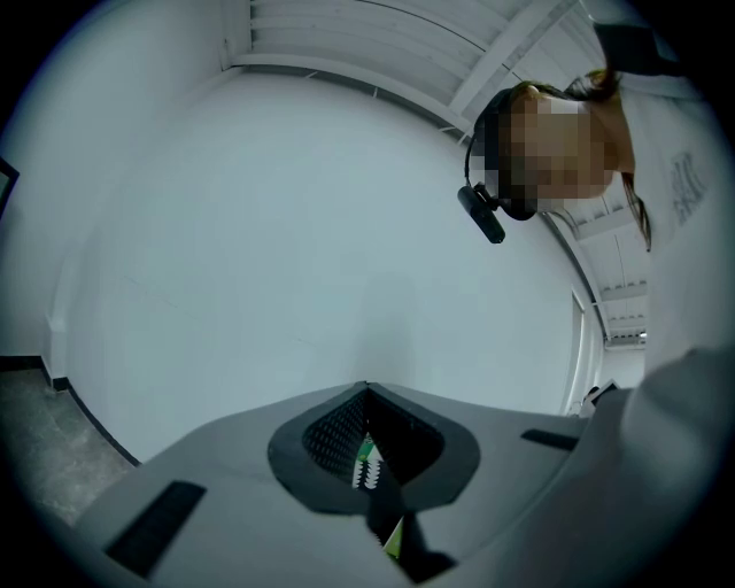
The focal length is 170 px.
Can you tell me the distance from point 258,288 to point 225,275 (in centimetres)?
12.8

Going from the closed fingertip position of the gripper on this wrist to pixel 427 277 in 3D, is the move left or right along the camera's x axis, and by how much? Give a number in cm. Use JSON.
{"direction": "right", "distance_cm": 23.3}

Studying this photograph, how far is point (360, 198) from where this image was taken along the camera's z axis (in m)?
0.657

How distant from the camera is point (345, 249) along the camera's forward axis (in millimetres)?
603

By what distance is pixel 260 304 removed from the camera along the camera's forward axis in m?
0.493

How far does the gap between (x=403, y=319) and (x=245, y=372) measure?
565 millimetres

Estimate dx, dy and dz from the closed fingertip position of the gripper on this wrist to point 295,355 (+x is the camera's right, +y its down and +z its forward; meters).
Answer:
(-0.237, 0.136, 0.393)

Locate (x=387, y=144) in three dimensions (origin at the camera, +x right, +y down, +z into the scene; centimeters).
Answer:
(10.2, -83.0, 76.8)

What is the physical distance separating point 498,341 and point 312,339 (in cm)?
88.5

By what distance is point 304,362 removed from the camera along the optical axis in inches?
19.99

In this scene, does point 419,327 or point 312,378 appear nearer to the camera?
point 312,378

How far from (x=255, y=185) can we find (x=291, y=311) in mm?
515

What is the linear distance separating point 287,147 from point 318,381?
0.965m

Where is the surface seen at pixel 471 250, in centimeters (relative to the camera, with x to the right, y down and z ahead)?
(51.9, -22.5, 78.9)

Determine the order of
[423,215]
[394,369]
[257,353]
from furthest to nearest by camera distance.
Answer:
[423,215], [394,369], [257,353]

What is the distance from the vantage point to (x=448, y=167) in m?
0.875

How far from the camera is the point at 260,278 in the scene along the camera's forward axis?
1.653 feet

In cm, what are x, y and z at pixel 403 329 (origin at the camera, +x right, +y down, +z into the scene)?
(12.7, 12.4, 62.1)

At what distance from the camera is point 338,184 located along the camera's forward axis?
63.8cm

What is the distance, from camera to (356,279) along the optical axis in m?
0.599

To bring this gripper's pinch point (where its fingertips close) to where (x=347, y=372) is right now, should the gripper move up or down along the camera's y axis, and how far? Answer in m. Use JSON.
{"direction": "down", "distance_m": 0.202}

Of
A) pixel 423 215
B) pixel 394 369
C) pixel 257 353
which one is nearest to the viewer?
pixel 257 353

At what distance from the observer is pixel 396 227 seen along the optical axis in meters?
0.683

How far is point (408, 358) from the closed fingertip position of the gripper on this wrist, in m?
0.545

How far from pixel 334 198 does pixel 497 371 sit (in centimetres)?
111.8

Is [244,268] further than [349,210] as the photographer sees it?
No

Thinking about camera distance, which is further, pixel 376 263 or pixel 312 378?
pixel 376 263
